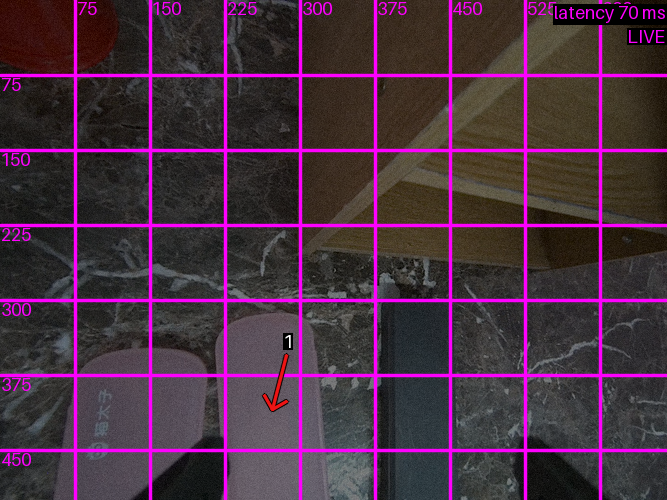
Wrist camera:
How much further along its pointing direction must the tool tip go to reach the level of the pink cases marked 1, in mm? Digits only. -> 105
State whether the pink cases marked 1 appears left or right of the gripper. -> left
